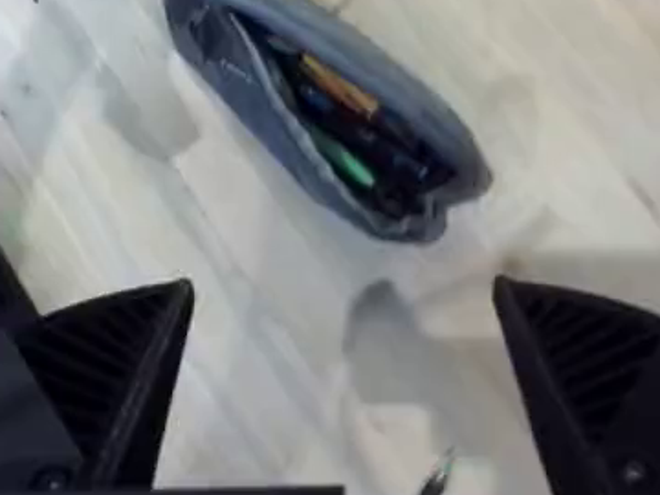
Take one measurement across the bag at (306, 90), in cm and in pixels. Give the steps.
True size: about 9.0 cm
Opposite edges: (262, 142), (358, 31)
Apparent size = sqrt((358 - 262)^2 + (142 - 31)^2) = 147 px
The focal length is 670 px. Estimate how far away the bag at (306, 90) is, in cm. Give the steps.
Distance from the camera = focal length * true size / apparent size = 670 * 9.0 / 147 = 41.0 cm
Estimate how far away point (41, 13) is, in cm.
49.8
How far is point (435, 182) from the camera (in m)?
0.38
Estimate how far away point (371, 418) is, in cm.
43.0
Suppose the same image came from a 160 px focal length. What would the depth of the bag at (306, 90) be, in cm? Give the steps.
Distance from the camera = focal length * true size / apparent size = 160 * 9.0 / 147 = 9.8 cm
